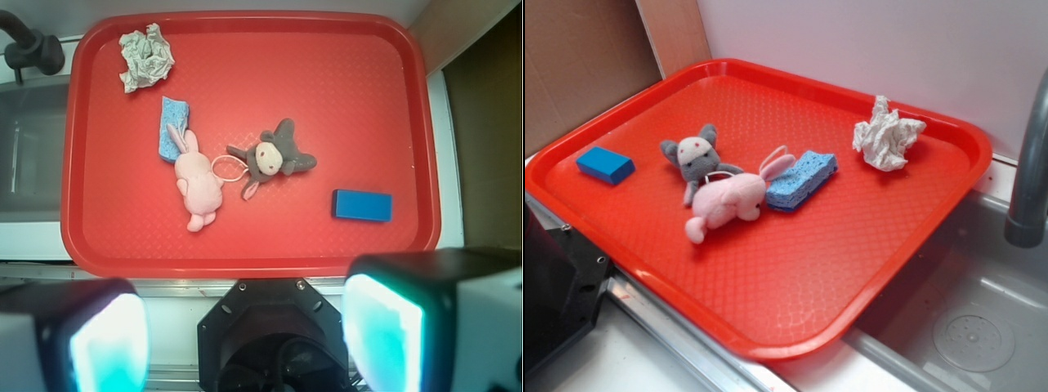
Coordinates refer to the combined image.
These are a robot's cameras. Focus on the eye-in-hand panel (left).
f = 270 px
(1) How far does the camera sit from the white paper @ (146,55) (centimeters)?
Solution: approximately 29.7 centimeters
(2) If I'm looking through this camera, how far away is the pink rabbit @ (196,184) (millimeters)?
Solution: approximately 271 millimeters
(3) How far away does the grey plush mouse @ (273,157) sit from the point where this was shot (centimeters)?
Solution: approximately 26.9 centimeters
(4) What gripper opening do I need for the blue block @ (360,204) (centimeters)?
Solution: approximately 3.1 centimeters
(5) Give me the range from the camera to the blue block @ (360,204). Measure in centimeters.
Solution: approximately 29.3 centimeters
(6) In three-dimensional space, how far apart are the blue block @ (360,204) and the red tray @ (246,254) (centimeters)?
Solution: approximately 13.7 centimeters
